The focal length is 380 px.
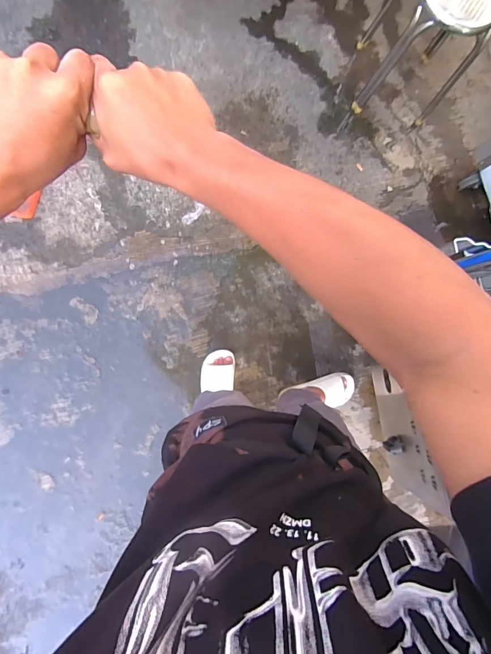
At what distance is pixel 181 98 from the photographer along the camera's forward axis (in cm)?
30.4

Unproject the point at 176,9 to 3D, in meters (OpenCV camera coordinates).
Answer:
(-0.263, -1.215, 1.409)

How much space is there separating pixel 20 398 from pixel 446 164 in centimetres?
186.7

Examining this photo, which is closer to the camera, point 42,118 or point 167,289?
point 42,118

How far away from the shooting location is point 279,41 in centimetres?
146.3

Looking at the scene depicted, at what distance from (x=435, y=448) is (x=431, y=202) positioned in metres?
1.61

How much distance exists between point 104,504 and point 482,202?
183.1cm

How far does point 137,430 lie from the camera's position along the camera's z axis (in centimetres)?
135.8

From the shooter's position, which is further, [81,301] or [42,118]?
[81,301]

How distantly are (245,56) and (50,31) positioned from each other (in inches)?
28.34

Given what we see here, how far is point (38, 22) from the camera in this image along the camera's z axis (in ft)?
4.46

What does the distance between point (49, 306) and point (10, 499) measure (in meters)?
0.65

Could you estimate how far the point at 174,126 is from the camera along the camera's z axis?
289 millimetres

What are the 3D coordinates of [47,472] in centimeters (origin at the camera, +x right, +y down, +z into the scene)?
(-67.0, 49.1, 130.0)

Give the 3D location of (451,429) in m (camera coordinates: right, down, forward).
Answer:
(0.106, 0.053, 0.193)

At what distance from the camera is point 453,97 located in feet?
5.13

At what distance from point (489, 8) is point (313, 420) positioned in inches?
53.84

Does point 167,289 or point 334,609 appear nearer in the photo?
point 334,609

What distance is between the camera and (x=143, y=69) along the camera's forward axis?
11.49 inches

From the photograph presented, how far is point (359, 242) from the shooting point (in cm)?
22.5

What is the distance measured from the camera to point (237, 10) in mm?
1433
